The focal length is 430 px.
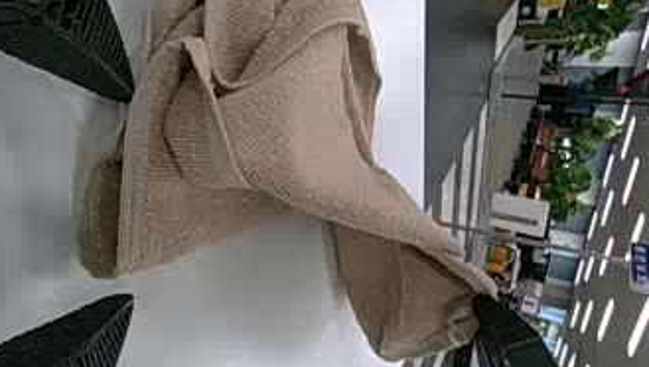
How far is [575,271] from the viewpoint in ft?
34.662

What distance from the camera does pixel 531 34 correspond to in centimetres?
773.8

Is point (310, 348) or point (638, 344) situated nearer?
point (310, 348)

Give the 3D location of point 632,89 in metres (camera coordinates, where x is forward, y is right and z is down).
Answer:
(5.679, 3.899, -1.187)

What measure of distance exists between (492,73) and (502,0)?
973 mm

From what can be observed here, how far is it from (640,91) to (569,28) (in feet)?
8.320

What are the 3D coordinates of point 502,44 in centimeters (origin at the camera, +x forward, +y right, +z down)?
(673.1, 269.1, -211.6)

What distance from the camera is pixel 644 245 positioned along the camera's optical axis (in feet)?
9.666

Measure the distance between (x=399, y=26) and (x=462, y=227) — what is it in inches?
124.19

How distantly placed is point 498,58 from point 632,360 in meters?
4.824

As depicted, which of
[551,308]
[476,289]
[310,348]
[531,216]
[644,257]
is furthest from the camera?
[551,308]

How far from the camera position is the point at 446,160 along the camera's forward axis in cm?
470.8

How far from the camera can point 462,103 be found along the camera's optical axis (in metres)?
4.914

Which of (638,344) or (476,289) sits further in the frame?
(638,344)

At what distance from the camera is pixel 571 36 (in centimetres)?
761.4

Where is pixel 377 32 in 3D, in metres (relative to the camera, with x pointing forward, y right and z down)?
(0.471, 0.057, -0.163)

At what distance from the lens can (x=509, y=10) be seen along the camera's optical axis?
6.956m

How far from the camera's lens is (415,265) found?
1.118 ft

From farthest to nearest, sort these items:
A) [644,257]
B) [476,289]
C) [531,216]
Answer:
[531,216] > [644,257] > [476,289]

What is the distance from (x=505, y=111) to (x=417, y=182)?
801.1 centimetres

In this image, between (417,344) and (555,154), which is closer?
(417,344)

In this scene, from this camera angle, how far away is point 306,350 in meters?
0.467

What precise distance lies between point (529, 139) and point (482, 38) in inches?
300.49
